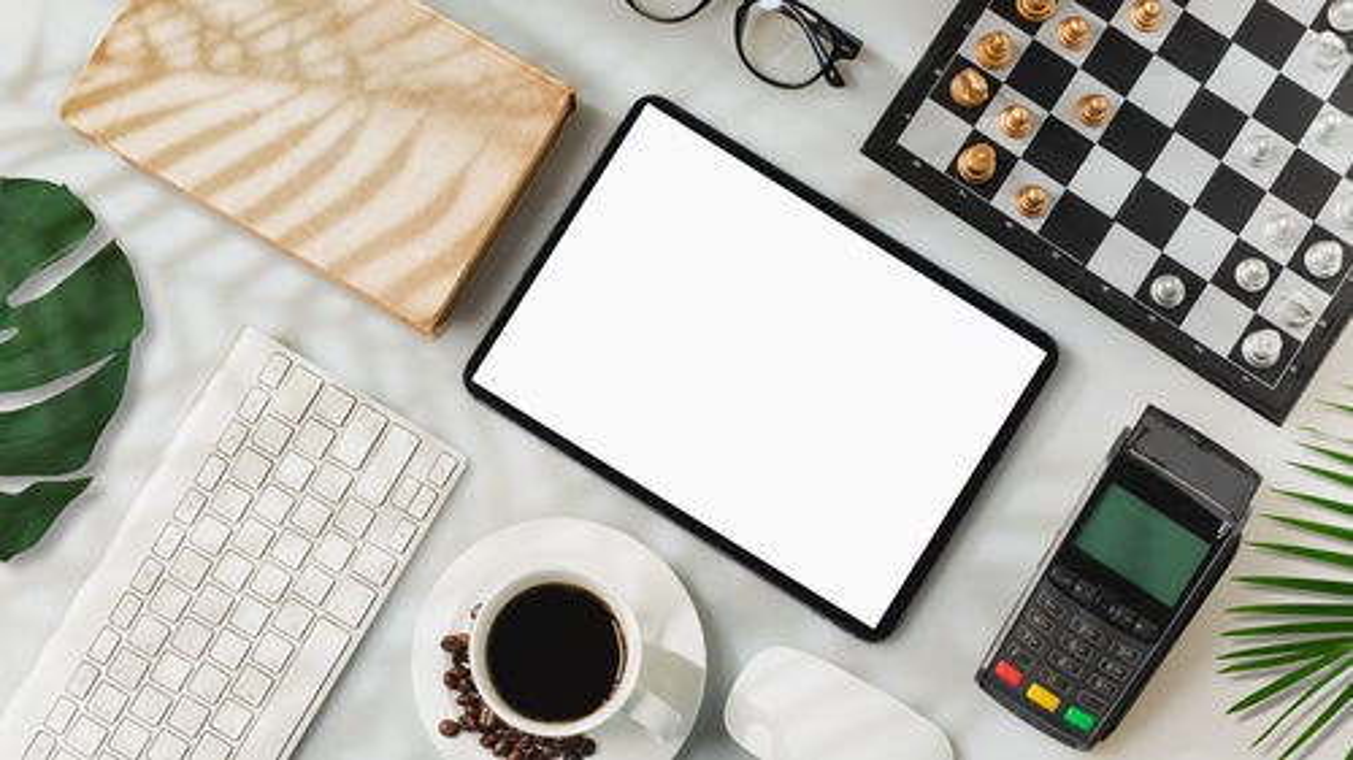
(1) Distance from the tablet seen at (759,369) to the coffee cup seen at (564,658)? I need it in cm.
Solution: 17.6 centimetres
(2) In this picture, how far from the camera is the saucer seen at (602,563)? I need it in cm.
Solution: 108.6 centimetres
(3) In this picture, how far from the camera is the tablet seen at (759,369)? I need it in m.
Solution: 1.090 metres
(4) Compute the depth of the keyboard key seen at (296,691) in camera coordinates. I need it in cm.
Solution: 109.3 centimetres
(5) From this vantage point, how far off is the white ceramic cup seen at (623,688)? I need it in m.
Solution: 1.013 metres
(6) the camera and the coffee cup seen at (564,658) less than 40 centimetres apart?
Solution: no
